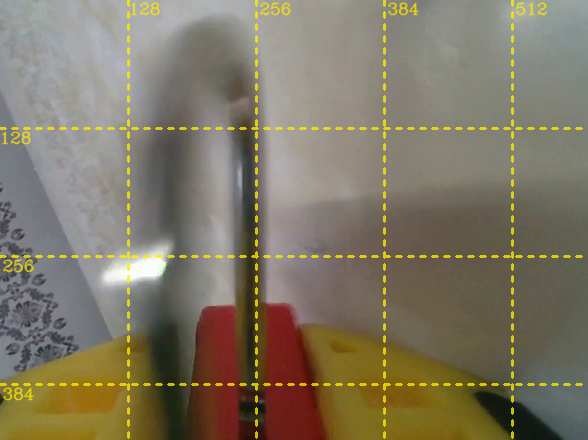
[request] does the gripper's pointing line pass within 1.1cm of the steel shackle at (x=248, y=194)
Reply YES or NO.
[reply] NO
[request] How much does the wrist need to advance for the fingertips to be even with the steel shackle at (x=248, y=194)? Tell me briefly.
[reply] Estimated 2.2cm.
